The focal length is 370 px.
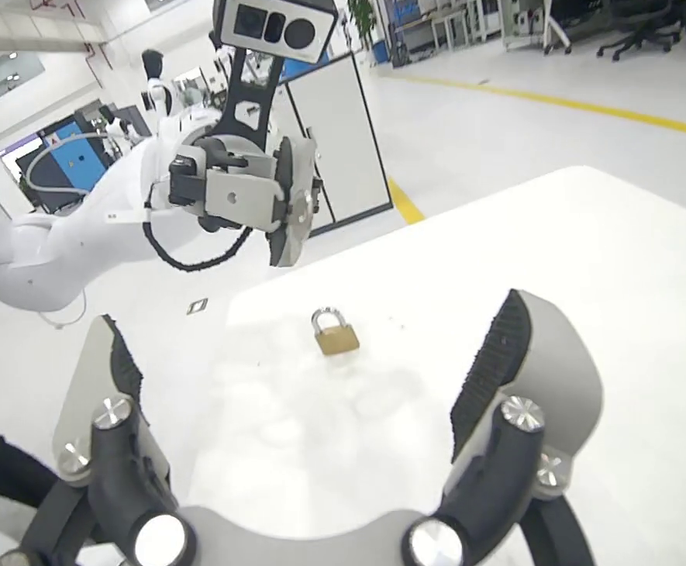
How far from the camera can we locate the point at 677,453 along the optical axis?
25.6 centimetres

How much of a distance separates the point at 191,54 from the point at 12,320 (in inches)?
191.89

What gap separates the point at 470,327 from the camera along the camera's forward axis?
1.347 ft

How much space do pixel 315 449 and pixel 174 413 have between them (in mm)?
1410

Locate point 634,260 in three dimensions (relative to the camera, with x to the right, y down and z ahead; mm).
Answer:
(297, -22, 416)

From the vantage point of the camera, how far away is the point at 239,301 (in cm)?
63.0

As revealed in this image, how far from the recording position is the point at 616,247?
0.44m

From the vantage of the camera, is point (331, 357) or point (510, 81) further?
point (510, 81)

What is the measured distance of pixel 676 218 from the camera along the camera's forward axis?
17.64 inches

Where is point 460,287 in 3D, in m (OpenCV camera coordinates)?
(0.141, 0.005, 0.472)

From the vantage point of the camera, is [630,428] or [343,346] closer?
[630,428]

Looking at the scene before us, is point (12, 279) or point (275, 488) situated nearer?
point (275, 488)

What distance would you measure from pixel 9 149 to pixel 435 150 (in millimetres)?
6176

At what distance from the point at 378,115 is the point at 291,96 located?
103.31 inches

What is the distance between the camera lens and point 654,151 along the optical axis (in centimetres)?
198.4

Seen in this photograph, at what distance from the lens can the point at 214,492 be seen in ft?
1.08

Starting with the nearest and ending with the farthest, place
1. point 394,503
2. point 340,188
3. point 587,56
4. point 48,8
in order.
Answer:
point 394,503 < point 340,188 < point 587,56 < point 48,8

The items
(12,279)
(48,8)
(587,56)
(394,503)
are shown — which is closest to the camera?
(394,503)

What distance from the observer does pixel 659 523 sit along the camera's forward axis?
22.6cm

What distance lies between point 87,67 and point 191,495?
7304 mm

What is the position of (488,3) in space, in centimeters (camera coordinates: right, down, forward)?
(205.9, -393.6, 551.1)

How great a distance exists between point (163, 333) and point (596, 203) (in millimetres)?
2131

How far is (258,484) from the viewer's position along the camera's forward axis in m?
0.32
